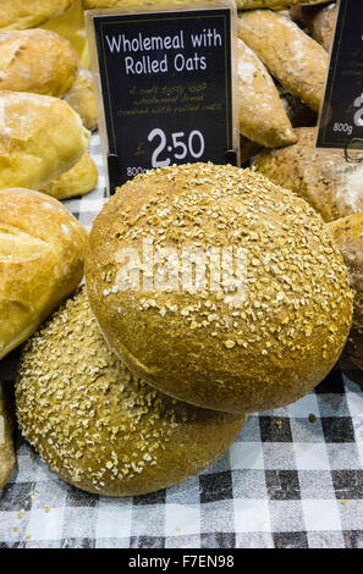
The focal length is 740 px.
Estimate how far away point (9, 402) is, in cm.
77.2
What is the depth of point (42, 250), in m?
0.717
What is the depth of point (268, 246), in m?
0.620
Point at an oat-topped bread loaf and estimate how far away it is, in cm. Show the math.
Position in the image: (227, 293)
Opposite edges: (100, 213), (333, 362)
Span in pixels = sqrt((333 - 100)^2 + (362 - 213)^2) = 277 px
Physical span: about 23.0 cm
Distance = focal length * physical span / span in pixels = 740 * 23.0 / 277 = 61.4 cm
